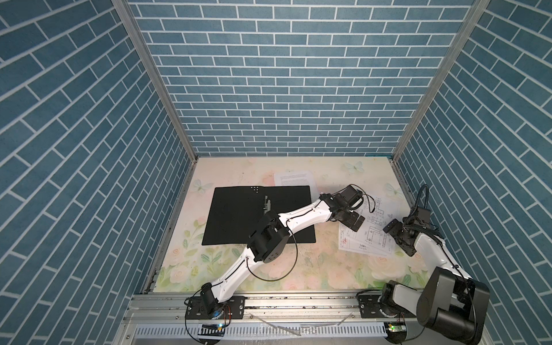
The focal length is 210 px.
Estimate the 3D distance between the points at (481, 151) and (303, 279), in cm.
77.7
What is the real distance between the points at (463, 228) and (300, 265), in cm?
63.4
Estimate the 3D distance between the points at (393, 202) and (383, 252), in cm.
28.4
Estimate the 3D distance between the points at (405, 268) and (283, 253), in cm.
49.1
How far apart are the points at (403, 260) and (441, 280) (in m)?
0.481
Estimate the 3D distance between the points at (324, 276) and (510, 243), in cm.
58.5
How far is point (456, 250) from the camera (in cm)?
83.2
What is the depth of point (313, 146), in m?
1.232
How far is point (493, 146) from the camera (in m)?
0.681
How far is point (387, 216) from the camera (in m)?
1.006
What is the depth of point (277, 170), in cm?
117.4
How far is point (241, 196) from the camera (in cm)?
106.2
